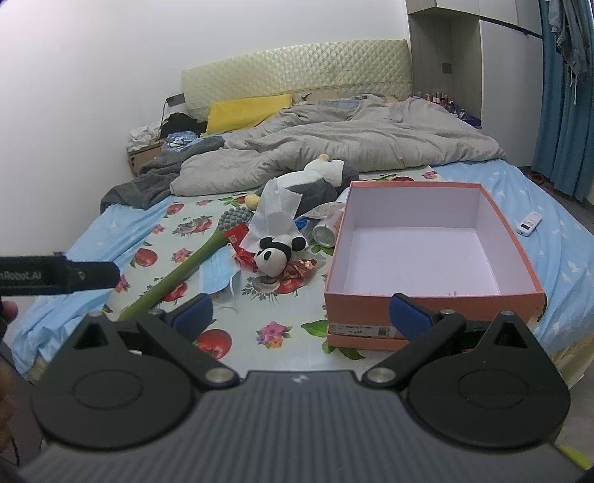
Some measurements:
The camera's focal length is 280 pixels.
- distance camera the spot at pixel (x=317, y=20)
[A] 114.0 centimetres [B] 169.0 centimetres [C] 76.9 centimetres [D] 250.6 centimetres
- B
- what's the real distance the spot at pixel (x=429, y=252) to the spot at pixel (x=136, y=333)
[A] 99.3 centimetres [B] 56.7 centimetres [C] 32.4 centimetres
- B
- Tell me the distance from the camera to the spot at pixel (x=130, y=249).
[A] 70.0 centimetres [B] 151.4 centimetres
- A
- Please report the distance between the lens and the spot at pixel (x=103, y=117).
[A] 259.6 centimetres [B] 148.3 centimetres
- B
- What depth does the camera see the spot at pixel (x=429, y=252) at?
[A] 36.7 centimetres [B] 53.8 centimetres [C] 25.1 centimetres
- B
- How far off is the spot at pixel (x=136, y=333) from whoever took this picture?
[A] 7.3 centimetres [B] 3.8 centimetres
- A
